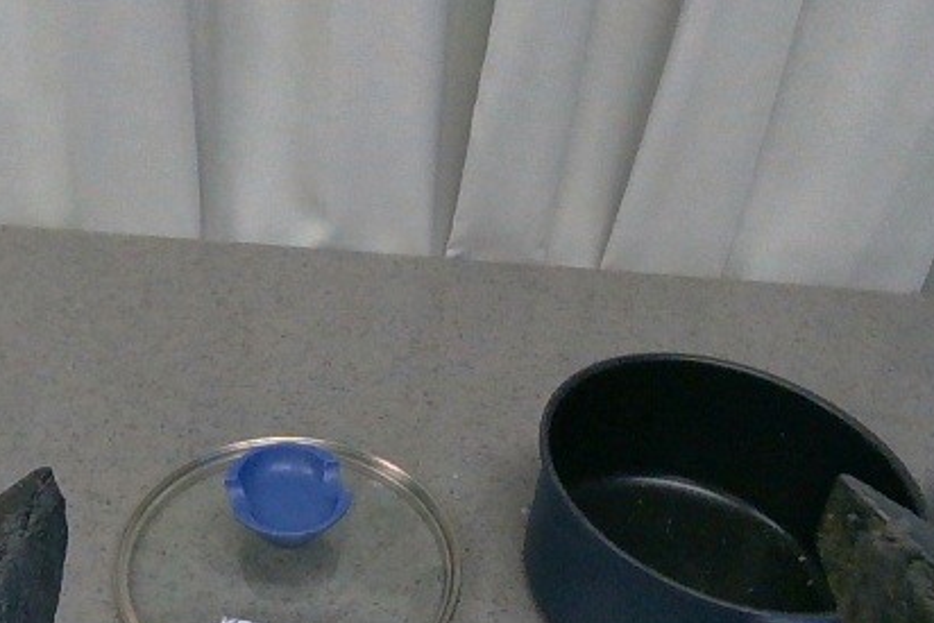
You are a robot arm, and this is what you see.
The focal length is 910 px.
- Does the blue knob lie closer than 11in to the tips of the claw? Write 1 for yes and 0 for no.
- 0
- How far must the jaws travel forward to reach the level of the pot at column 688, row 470? Give it in inches.
- 12.7in.
- Figure out whether the pot lies left or right of the hand.
- Right.
